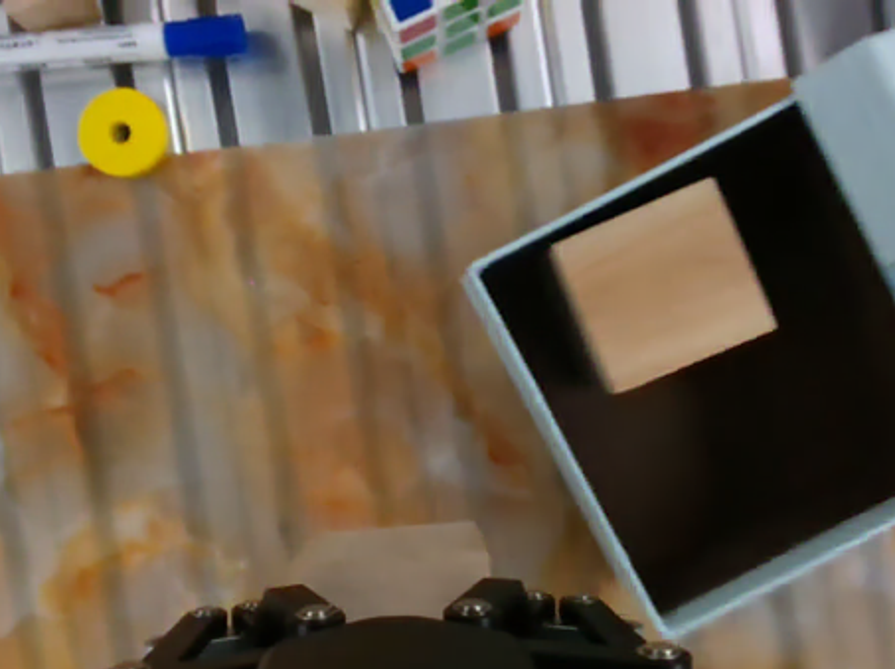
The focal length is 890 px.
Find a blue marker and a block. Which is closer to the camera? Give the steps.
Blue marker: pixel (202, 38), depth ≈ 36.2 cm
Block: pixel (658, 279), depth ≈ 31.4 cm
Compare the depths: 31.4 < 36.2
Answer: block
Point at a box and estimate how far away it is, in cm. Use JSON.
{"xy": [741, 464], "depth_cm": 31.8}
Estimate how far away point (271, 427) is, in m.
0.380
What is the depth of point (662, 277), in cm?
31.4
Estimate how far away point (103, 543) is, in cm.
38.3
